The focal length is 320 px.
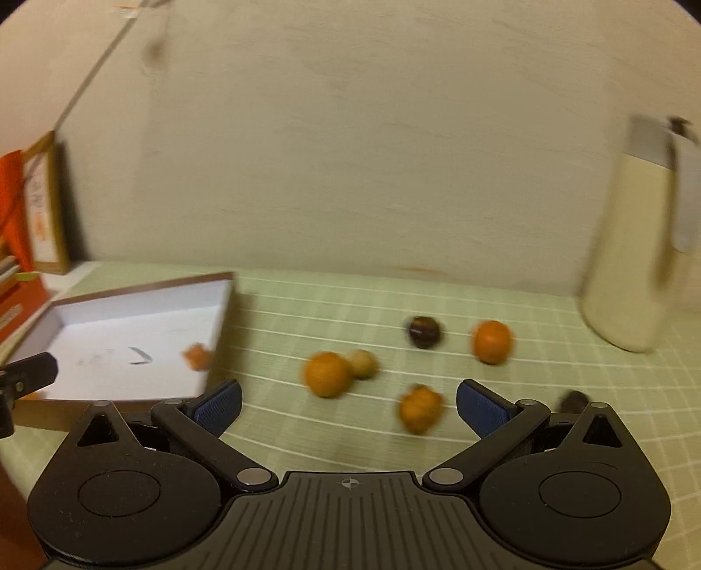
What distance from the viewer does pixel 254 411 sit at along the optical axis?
0.27 meters

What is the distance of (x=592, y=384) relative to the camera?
25.8cm

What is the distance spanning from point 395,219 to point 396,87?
17.8 centimetres

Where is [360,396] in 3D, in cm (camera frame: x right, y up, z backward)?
(0.9, -8.0, -27.8)

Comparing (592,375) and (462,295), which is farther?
(462,295)

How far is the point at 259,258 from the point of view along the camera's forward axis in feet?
1.70

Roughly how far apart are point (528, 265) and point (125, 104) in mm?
730

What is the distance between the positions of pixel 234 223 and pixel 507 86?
17.51 inches

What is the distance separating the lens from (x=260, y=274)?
48.0 centimetres

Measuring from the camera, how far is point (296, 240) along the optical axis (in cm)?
48.6

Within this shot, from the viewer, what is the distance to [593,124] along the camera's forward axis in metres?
0.29

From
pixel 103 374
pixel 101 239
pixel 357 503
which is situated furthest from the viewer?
pixel 101 239

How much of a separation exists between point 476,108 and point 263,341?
37.5 centimetres

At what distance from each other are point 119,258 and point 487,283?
0.74 m

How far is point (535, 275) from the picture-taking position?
1.366 ft

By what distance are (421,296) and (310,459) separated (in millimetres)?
254

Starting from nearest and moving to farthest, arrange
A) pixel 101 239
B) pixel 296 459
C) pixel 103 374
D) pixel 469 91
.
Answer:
pixel 296 459 → pixel 103 374 → pixel 469 91 → pixel 101 239

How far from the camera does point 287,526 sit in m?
0.04

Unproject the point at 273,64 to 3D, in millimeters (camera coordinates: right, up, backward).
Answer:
(-103, 324, -351)

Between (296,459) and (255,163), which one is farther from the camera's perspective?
(255,163)

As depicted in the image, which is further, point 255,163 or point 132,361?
point 255,163

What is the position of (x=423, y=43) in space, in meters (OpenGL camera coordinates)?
(0.089, 0.316, -0.299)

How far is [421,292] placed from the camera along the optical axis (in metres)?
0.42
